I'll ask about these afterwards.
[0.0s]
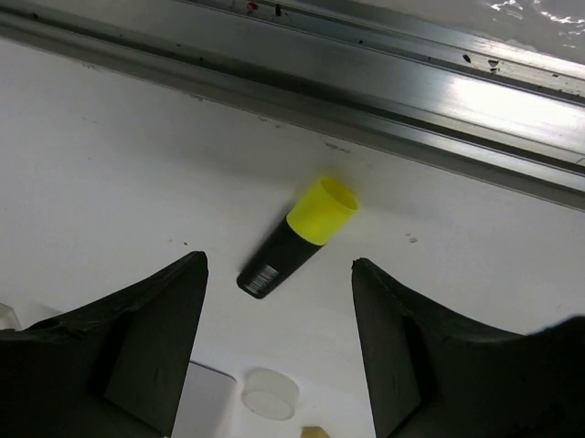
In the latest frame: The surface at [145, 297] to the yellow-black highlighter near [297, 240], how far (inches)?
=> 4.6 inches.
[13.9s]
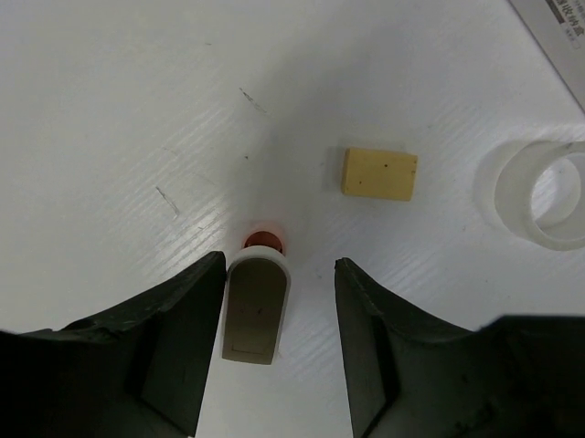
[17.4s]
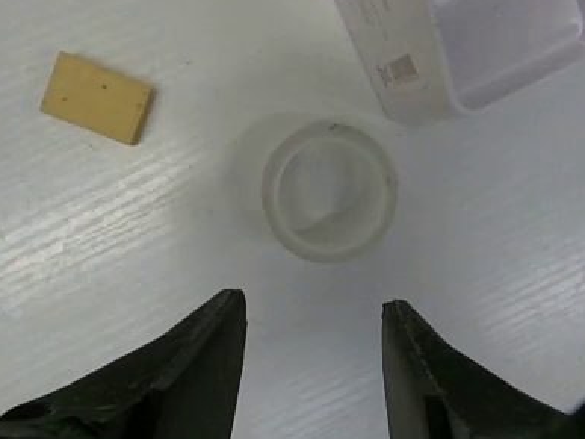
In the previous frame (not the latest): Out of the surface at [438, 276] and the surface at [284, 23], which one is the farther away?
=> The surface at [438, 276].
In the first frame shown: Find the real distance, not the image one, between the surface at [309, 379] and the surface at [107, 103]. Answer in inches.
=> 10.1 inches.
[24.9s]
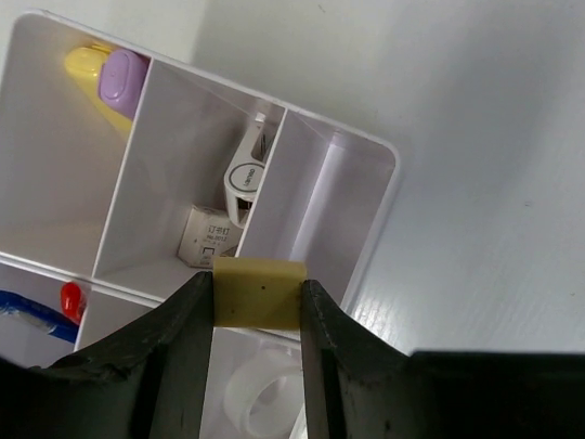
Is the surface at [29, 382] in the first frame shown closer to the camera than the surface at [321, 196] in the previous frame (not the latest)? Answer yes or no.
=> Yes.
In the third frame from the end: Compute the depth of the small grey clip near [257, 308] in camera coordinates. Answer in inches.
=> 6.1 inches.
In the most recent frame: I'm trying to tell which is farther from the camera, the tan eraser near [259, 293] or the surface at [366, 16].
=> The surface at [366, 16].
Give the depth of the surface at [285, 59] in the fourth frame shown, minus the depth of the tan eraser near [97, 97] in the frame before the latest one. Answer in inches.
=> 2.1 inches.
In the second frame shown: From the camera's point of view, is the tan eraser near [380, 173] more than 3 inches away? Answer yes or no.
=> Yes.
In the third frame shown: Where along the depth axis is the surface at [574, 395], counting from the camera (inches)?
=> 10.0 inches.
